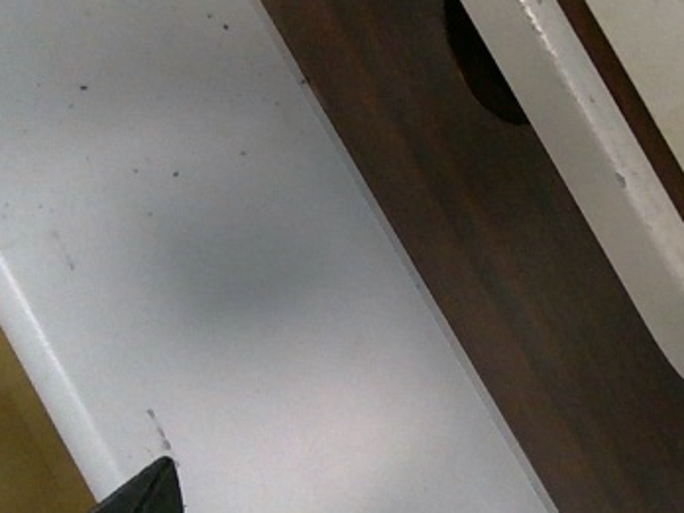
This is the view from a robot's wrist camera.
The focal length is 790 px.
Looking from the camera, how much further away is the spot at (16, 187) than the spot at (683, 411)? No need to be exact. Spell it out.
eighty-six millimetres
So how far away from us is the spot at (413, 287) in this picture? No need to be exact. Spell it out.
two hundred seventy-eight millimetres
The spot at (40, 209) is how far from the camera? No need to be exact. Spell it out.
two hundred fifty-nine millimetres
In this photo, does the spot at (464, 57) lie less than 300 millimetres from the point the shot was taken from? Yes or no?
yes
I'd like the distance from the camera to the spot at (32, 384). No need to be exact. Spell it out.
two hundred sixty millimetres
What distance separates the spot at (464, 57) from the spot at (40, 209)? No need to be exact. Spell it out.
one hundred forty-five millimetres
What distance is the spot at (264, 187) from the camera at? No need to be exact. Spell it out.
two hundred seventy-six millimetres
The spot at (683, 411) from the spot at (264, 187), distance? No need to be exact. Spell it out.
one hundred fifty-nine millimetres
